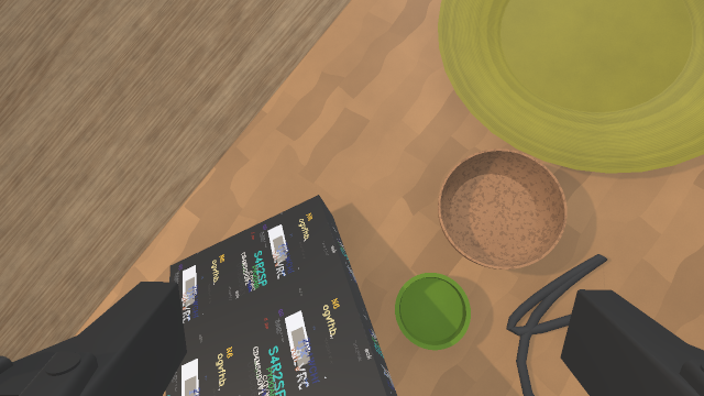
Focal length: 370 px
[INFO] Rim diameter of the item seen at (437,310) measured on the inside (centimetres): 4.5
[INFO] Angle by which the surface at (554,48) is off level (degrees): 0
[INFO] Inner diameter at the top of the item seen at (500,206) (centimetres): 7.9
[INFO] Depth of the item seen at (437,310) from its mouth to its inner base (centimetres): 1.6
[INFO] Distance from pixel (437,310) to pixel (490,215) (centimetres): 8.0
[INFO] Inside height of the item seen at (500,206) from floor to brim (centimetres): 2.7
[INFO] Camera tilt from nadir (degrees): 15
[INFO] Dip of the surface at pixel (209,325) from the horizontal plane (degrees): 26
